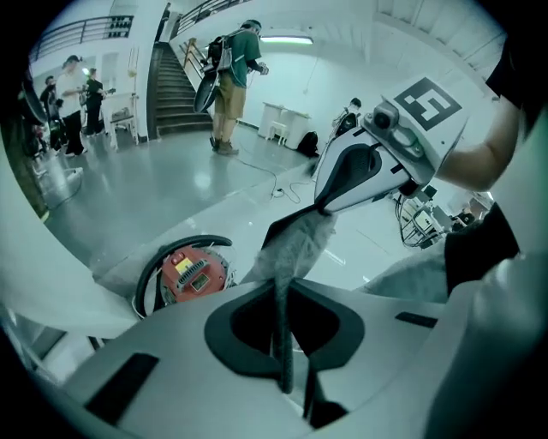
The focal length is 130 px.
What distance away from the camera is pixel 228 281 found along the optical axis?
46.8 cm

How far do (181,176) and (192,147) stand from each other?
759mm

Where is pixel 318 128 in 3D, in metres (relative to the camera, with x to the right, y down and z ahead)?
(0.928, -1.991, 2.469)

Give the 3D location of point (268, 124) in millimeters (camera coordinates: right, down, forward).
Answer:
(-178, -2093, 2544)

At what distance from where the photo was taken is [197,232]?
2.799 ft

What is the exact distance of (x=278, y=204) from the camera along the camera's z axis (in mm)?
1640

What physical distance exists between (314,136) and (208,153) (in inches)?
88.69

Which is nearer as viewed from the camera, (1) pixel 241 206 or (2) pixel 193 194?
(2) pixel 193 194

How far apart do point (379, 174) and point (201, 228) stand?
1019mm

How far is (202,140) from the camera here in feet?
5.564

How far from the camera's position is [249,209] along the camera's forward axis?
1.373 m

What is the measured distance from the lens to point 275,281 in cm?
10.0

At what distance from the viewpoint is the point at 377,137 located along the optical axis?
0.118m

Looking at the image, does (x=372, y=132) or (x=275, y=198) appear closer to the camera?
(x=372, y=132)

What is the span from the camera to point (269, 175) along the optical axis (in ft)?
4.852

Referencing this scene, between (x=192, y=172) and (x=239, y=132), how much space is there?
2.078 metres

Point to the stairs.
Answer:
(175, 89)

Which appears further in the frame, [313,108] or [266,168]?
[313,108]
